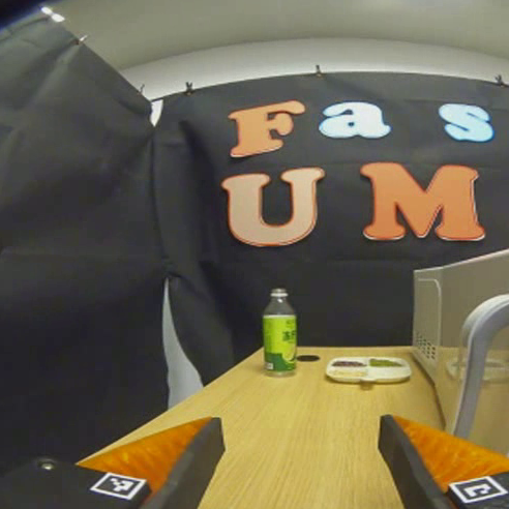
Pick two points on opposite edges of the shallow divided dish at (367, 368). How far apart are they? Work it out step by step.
Physical span: about 16.6 cm
Opposite edges: (326, 370), (411, 370)
Apparent span = 411 - 326 = 85 px
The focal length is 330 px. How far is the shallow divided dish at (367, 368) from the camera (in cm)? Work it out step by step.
Distance = focal length * physical span / apparent span = 330 * 16.6 / 85 = 64.4 cm
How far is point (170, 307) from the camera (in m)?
1.089
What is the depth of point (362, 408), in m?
0.439
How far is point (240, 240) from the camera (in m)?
1.034
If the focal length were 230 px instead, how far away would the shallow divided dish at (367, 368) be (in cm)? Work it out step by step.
Distance = focal length * physical span / apparent span = 230 * 16.6 / 85 = 44.9 cm
